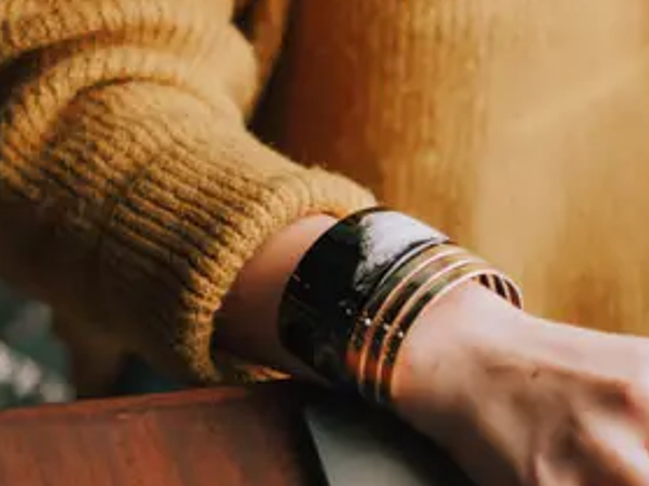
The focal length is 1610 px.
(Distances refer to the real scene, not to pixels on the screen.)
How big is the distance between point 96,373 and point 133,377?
30mm

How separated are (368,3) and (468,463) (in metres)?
0.36

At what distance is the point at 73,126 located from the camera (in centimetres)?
79

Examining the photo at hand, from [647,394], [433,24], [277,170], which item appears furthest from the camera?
[433,24]

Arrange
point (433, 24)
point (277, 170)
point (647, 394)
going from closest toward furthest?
1. point (647, 394)
2. point (277, 170)
3. point (433, 24)

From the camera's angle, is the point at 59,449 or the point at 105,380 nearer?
the point at 59,449

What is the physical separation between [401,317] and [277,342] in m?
0.07

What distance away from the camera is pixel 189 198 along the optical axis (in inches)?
28.7

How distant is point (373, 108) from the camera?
93 cm

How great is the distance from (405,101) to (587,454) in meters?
0.37

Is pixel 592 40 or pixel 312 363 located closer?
pixel 312 363

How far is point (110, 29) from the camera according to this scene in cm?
81

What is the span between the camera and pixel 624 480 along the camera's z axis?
0.59m

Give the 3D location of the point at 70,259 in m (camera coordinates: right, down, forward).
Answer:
(-0.12, 0.01, 0.78)

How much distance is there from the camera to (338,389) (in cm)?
68

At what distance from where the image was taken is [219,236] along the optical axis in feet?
2.33

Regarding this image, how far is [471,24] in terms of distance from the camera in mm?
914

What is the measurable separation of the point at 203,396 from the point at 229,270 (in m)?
0.06

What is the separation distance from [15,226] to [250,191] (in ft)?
0.48

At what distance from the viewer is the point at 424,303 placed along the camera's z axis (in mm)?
682

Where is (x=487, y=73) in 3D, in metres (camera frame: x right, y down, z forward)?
(0.09, -0.10, 0.93)

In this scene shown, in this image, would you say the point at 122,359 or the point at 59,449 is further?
the point at 122,359

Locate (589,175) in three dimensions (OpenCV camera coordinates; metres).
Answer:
(0.17, -0.04, 1.00)
